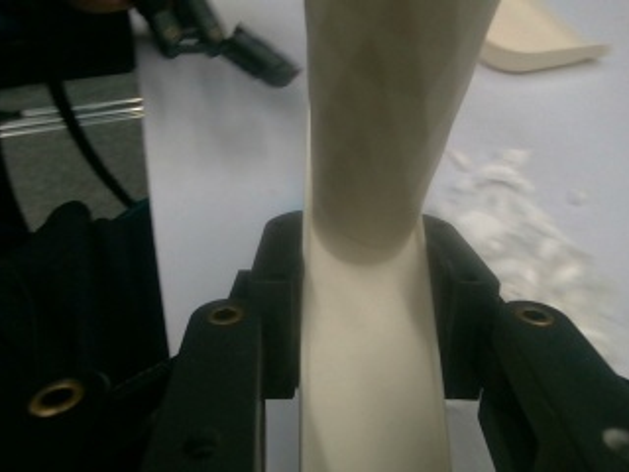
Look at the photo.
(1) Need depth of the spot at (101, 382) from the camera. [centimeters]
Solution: 6.2 cm
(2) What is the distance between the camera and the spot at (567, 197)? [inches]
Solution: 10.0 in
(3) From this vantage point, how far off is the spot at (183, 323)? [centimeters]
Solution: 20.2 cm
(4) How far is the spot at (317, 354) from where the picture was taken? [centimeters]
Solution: 8.0 cm
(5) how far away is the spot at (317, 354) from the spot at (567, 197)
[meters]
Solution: 0.234 m
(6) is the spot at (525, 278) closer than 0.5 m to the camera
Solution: Yes
